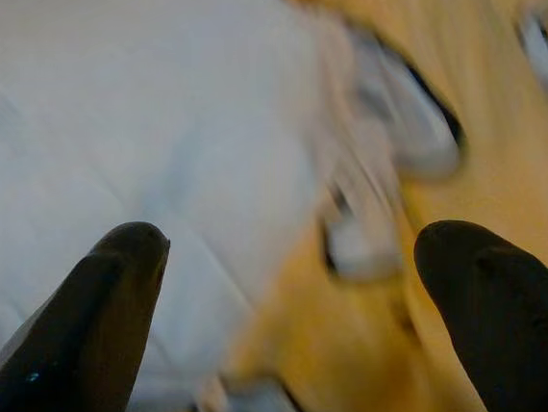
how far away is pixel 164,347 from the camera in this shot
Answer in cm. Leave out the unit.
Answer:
21.7
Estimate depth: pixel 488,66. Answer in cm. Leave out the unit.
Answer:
21.2
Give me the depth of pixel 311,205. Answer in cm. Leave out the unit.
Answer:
23.3
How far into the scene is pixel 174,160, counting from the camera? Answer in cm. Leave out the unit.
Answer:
27.0
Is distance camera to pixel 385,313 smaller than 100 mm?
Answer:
No.
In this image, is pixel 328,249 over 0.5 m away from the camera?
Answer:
No.
